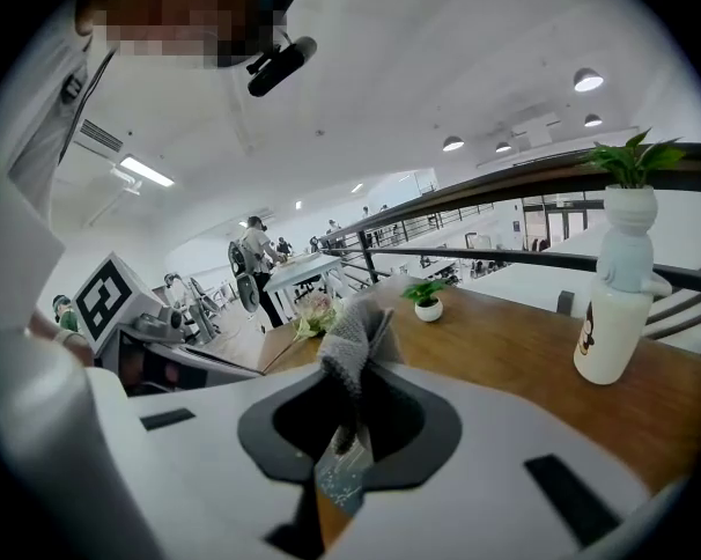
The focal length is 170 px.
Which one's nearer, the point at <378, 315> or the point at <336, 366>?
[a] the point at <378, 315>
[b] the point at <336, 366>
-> [b] the point at <336, 366>
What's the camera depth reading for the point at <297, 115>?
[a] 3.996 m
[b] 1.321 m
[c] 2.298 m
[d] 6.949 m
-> [c] 2.298 m
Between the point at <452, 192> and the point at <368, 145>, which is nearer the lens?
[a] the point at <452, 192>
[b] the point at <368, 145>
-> [a] the point at <452, 192>
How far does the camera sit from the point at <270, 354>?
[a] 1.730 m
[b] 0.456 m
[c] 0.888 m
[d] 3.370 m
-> [b] 0.456 m
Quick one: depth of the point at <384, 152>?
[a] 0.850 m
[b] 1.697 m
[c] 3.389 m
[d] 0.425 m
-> [c] 3.389 m
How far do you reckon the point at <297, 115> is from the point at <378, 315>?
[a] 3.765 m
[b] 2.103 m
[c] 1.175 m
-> [a] 3.765 m
